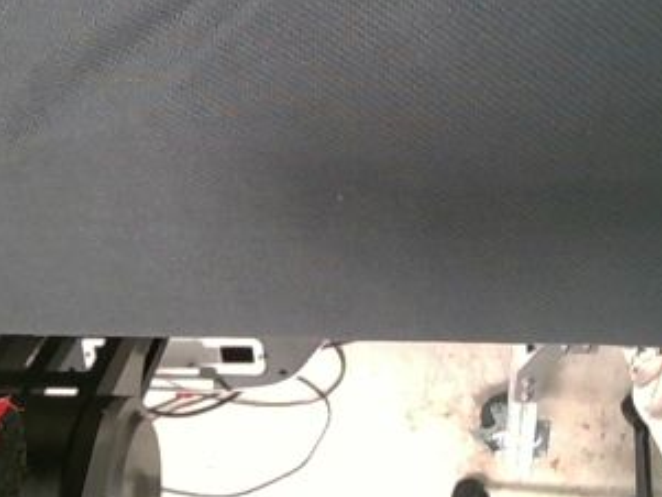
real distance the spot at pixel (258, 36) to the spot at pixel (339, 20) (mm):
13
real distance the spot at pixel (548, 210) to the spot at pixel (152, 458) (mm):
450
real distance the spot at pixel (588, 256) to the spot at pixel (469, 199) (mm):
27
